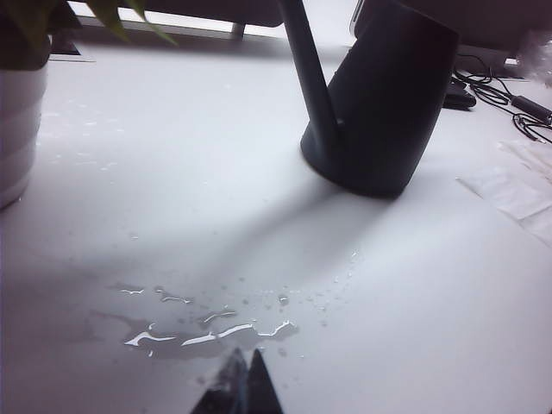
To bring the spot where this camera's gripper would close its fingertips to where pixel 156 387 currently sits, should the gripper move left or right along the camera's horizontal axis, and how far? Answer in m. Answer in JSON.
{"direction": "left", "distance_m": 0.057}

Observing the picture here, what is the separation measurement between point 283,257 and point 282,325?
64 mm

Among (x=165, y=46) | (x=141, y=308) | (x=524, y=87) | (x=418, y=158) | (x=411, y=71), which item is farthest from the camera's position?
(x=524, y=87)

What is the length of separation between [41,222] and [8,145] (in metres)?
0.06

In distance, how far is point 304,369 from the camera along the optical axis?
0.786ft

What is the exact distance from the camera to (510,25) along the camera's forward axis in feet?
3.98

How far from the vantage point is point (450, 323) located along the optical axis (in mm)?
308

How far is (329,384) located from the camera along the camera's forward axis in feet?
0.78

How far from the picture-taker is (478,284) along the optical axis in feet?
1.18

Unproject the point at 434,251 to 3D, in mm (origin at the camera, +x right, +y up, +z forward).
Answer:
(146, -42, 380)

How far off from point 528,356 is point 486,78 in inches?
41.95

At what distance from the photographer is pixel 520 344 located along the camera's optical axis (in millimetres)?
312

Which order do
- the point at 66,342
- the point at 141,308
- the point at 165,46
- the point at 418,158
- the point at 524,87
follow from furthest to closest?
the point at 524,87 > the point at 165,46 > the point at 418,158 > the point at 141,308 > the point at 66,342

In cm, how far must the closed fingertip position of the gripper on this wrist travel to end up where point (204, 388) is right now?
13.6

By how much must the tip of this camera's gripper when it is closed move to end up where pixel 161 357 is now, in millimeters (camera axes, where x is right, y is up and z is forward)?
(-58, -45, 124)

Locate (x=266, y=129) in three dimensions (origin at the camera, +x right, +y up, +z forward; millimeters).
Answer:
(-21, 95, 474)

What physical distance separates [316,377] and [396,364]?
0.200 ft

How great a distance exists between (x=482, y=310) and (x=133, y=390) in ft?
0.91

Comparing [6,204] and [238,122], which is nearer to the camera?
[6,204]

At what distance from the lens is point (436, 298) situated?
32.6 cm

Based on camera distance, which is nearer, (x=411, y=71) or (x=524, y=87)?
(x=411, y=71)

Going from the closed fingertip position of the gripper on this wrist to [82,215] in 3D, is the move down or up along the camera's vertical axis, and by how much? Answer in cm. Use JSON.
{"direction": "up", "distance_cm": 3.3}

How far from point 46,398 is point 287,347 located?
131mm

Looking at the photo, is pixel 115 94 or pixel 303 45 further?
pixel 115 94

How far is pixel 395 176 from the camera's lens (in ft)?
1.37

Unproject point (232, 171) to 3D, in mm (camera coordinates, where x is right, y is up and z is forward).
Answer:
(-50, 36, 384)

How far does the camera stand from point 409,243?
376mm
